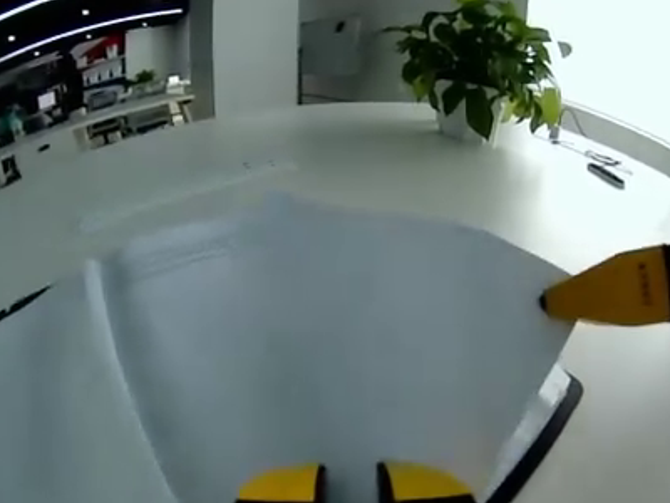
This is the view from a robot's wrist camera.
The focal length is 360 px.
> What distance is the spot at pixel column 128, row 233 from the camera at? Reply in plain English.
The estimated depth of the spot at pixel column 128, row 233 from the camera is 0.31 metres.
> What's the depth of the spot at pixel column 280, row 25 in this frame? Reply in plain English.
In this image, the depth of the spot at pixel column 280, row 25 is roughly 2.44 metres.
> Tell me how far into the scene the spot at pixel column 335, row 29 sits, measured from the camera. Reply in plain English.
In this image, the depth of the spot at pixel column 335, row 29 is roughly 2.87 metres.
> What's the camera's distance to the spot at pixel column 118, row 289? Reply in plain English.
The spot at pixel column 118, row 289 appears at a camera distance of 0.21 metres.
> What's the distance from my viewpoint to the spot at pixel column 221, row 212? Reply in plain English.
The camera sees the spot at pixel column 221, row 212 at a depth of 0.35 metres.
